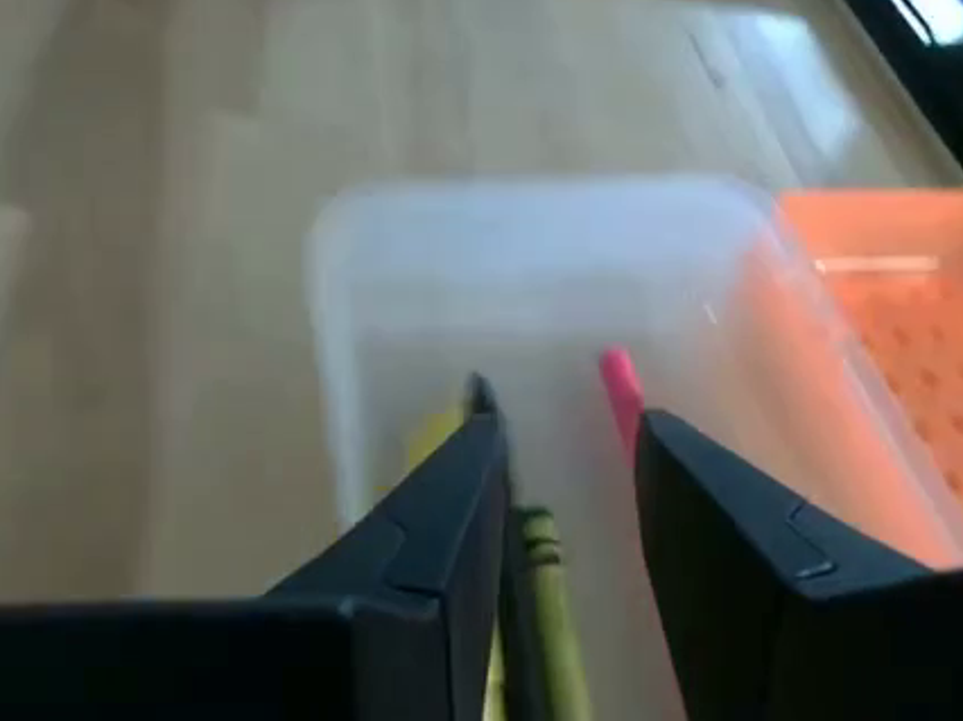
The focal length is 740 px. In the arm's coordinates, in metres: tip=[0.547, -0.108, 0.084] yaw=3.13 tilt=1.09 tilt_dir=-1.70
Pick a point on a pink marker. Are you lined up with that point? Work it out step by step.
Pink marker: pixel (620, 378)
Spot straight below the gripper: (469, 609)
Error right in the image ≈ 0.038 m
Error up in the image ≈ 0.061 m
Image right, in the arm's axes = (cos(yaw), sin(yaw)) = (cos(3.13), sin(3.13)) = (-1.000, 0.012)
Image up, in the arm's axes = (-sin(yaw), cos(yaw)) = (-0.012, -1.000)
Move = error right × image right + error up × image up = 0.038 × (-1.000, 0.012) + 0.061 × (-0.012, -1.000) = (-0.039, -0.061) m
New position = tip + move = (0.547, -0.108) + (-0.039, -0.061) = (0.508, -0.169) m
Distance to move = √((-0.039)² + (-0.061)²) = 0.072 m
Lined up (within 0.02 m)? 0.072 ≥ 0.02, so no
